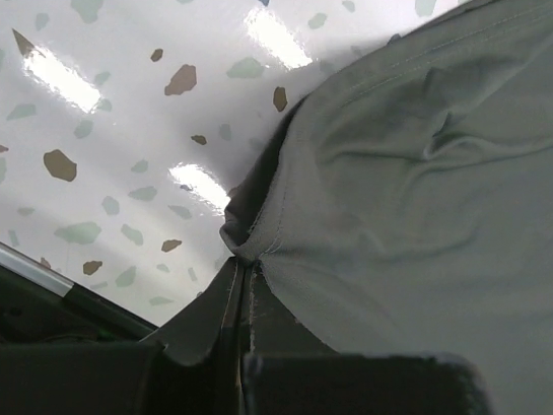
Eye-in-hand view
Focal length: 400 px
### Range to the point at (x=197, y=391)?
roughly 1.9 in

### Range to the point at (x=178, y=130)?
roughly 8.6 in

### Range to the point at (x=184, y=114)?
roughly 8.5 in

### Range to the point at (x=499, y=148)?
roughly 10.8 in

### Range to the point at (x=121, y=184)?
roughly 8.7 in

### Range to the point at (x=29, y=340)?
roughly 9.2 in

